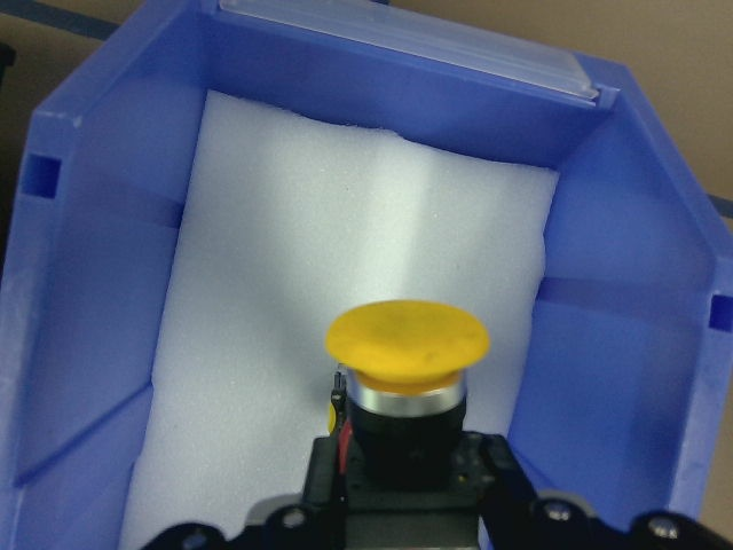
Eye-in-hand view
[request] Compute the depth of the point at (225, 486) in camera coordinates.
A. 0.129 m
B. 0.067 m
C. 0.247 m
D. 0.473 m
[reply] C. 0.247 m
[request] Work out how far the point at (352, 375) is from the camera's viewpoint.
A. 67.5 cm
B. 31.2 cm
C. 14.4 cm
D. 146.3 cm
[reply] C. 14.4 cm
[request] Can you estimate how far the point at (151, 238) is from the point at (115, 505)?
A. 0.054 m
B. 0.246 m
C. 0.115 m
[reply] C. 0.115 m
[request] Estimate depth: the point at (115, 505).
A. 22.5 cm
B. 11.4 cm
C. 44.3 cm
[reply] A. 22.5 cm
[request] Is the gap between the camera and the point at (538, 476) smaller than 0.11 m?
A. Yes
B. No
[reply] B. No
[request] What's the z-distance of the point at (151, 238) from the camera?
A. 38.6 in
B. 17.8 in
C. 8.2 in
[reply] C. 8.2 in
